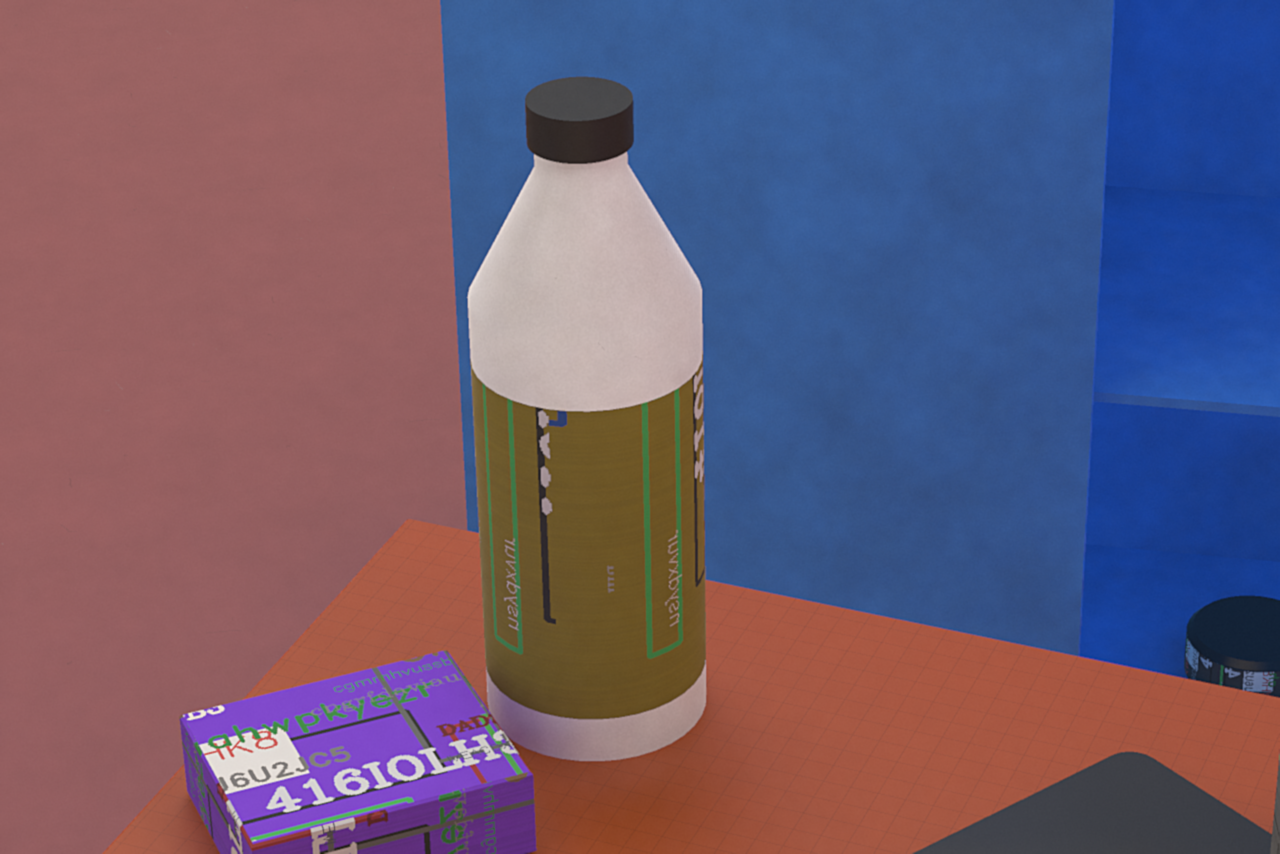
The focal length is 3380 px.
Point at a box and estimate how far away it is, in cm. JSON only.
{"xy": [361, 768], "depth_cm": 95.5}
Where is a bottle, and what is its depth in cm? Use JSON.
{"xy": [589, 446], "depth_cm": 95.1}
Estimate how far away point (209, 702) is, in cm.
214.7
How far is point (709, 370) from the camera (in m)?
1.943
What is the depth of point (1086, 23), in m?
1.791
